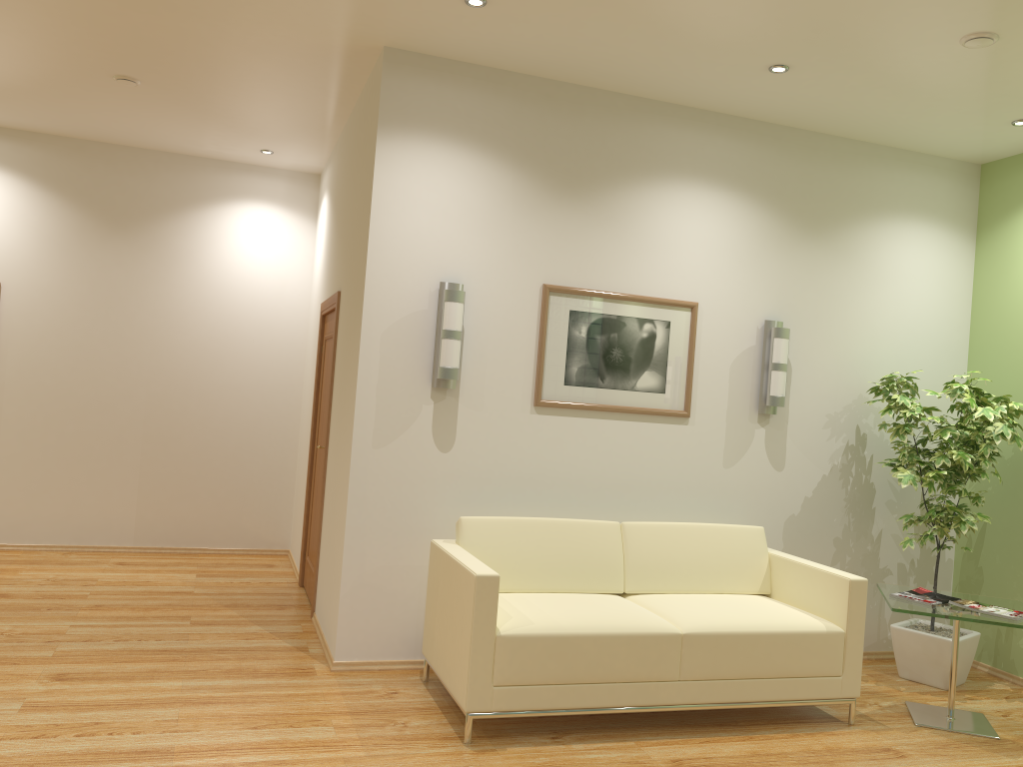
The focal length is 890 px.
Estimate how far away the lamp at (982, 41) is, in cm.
413.3
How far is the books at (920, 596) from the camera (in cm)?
473.8
